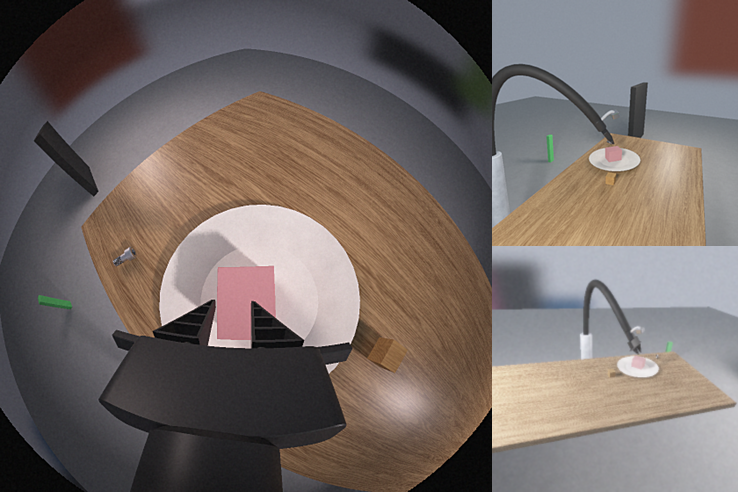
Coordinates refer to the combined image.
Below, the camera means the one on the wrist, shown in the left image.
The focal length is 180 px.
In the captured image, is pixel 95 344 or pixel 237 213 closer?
pixel 237 213

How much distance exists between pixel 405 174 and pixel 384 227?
0.174 meters

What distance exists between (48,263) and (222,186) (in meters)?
2.342

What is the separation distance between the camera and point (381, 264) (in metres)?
0.209

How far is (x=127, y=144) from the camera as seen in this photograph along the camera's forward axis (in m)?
1.574

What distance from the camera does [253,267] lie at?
0.542ft

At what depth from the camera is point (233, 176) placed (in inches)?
10.84

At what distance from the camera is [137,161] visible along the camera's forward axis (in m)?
1.420

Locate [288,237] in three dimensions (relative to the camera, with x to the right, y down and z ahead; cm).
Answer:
(5.3, -1.2, 22.4)

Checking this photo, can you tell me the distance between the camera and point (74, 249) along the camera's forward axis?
117.1 centimetres

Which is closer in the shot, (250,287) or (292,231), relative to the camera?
(250,287)

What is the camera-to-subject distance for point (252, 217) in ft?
0.766

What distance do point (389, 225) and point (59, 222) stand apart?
2663 millimetres

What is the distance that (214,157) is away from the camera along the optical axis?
0.965ft

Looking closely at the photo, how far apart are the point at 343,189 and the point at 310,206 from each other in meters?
0.070

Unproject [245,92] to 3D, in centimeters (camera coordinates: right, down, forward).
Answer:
(-0.5, -190.7, 171.8)

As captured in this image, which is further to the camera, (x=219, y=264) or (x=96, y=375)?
(x=96, y=375)
